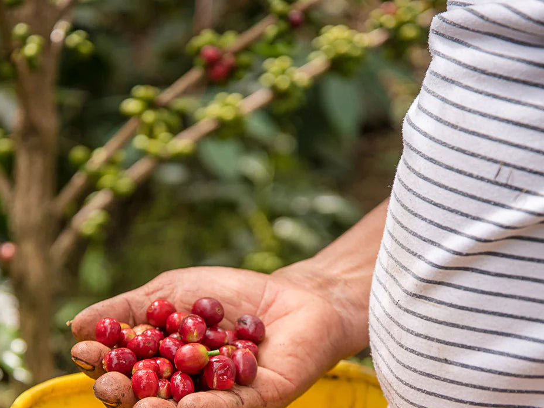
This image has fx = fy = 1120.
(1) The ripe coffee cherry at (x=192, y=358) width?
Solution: 1.3 cm.
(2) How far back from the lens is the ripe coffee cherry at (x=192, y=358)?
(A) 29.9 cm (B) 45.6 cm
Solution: B
